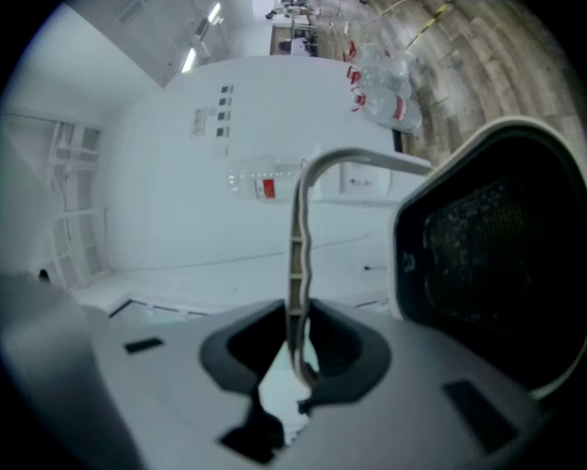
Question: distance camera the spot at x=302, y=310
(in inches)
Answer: Roughly 3.8 in.

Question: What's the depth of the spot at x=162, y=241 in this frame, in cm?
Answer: Roughly 95.4 cm.

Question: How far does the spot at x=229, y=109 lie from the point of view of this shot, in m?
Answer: Roughly 0.788 m.

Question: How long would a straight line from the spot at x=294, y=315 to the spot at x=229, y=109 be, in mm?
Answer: Roughly 1278 mm.

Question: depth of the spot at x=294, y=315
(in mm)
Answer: Roughly 97 mm.

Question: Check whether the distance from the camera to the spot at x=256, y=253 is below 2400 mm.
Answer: Yes.

